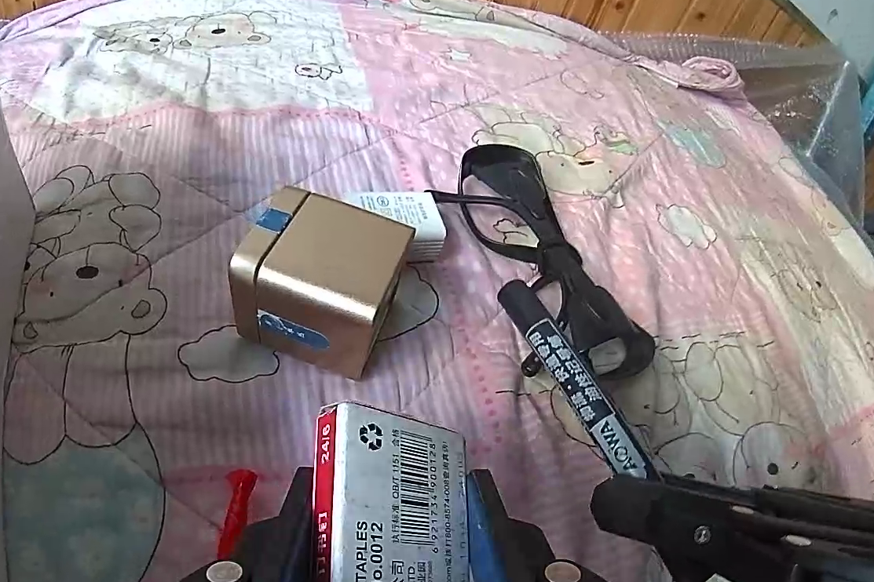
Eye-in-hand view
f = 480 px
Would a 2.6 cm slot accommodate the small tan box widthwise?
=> No
